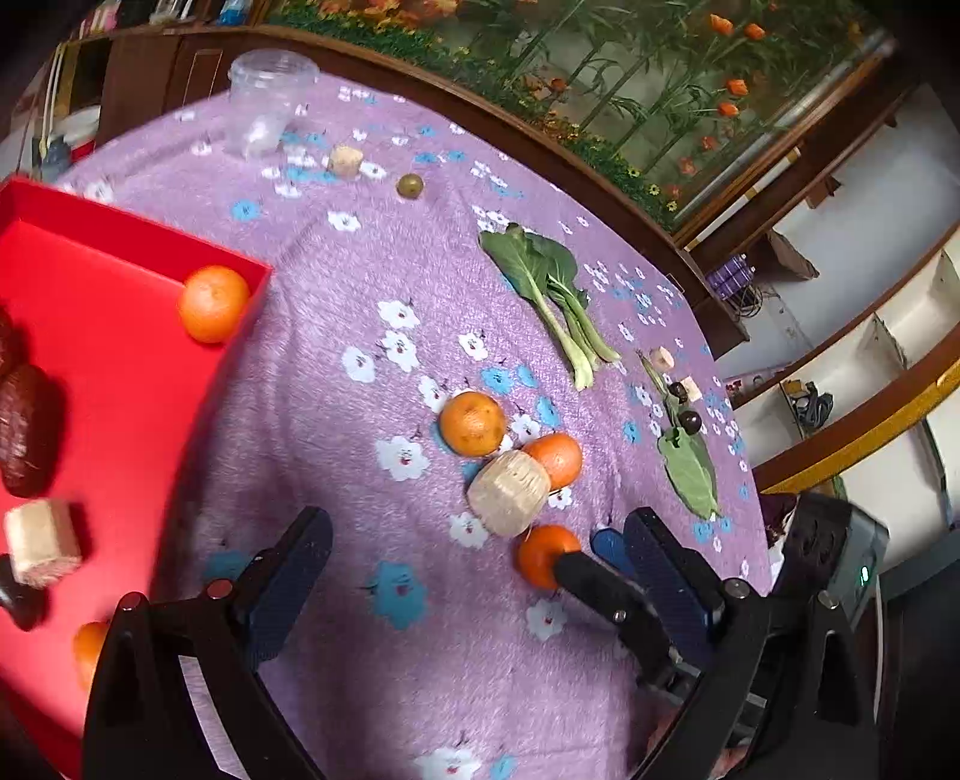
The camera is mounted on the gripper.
1. Relative to the camera, where is the leaf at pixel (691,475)? Axes are x right, y down, z forward; units are cm.
(20.8, 7.0, 31.5)
2. Write the position of the pale beige cylinder chunk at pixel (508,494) relative to the camera as x, y, z, in cm, using the axes x right, y down, z forward.
(1.3, 3.9, 15.9)
